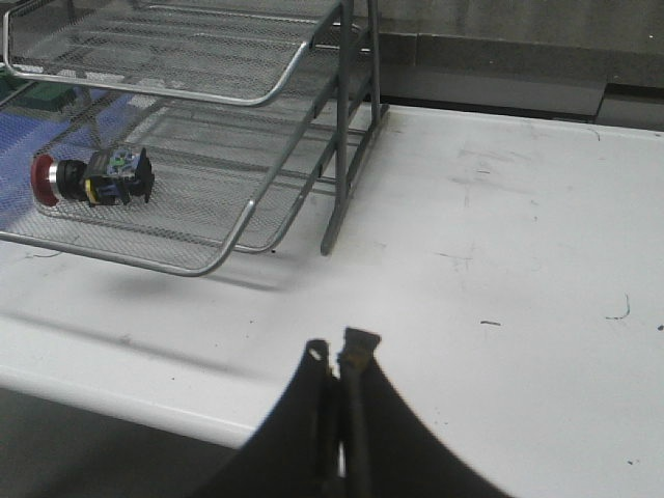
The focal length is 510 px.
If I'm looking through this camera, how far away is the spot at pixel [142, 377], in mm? 377
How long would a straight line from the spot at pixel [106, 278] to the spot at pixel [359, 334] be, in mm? 397
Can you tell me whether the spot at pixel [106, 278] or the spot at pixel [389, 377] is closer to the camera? spot at pixel [389, 377]
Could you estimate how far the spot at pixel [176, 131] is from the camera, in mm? 606
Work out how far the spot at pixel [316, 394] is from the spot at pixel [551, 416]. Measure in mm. 317
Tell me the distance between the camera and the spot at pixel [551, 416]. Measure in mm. 348
